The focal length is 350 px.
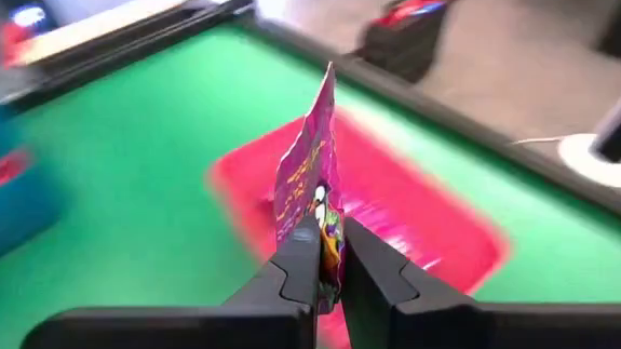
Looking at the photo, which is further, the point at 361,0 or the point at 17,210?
the point at 361,0

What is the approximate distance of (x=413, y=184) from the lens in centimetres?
27.2

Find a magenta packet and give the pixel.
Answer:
(315, 184)

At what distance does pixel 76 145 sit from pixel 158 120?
0.089 meters

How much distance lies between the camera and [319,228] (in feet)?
0.310

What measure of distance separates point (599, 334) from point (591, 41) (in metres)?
2.825

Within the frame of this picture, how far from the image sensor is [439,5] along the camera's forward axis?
156.4 centimetres

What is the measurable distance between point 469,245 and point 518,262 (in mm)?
74

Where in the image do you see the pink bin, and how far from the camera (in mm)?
[410, 217], 289 mm

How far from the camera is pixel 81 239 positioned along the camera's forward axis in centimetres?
29.5

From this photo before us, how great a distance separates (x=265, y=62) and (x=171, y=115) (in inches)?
5.95

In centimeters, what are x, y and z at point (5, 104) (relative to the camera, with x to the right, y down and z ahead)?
(-35.4, -8.2, 39.3)

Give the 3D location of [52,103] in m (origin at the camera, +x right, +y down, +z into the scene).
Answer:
(-0.318, -0.088, 0.419)

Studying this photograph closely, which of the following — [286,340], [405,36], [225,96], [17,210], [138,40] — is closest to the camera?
[286,340]

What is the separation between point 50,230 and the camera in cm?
30.0

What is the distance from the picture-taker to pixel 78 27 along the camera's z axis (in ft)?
1.700

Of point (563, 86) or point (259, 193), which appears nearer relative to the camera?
point (259, 193)

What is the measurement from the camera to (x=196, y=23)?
520 mm

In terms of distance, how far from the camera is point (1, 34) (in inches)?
15.04
